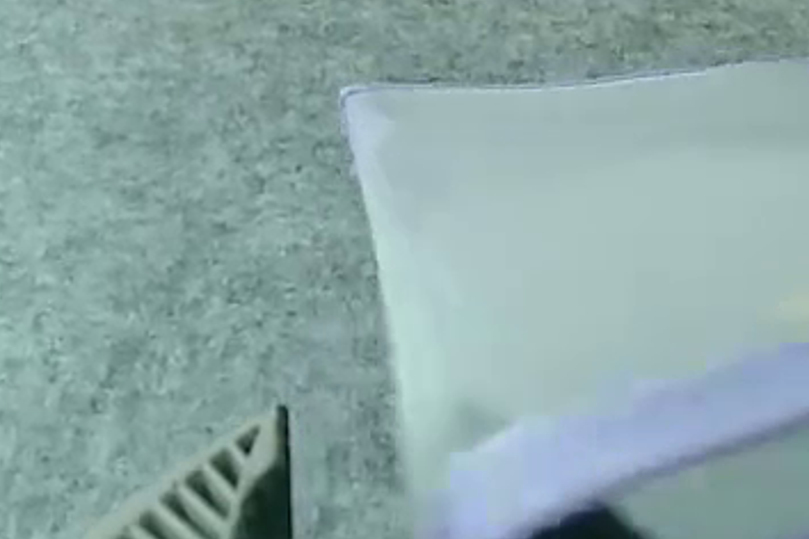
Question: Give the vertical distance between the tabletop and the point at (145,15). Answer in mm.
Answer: 0

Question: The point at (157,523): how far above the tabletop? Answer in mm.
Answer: 124

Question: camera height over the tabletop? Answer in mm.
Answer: 225

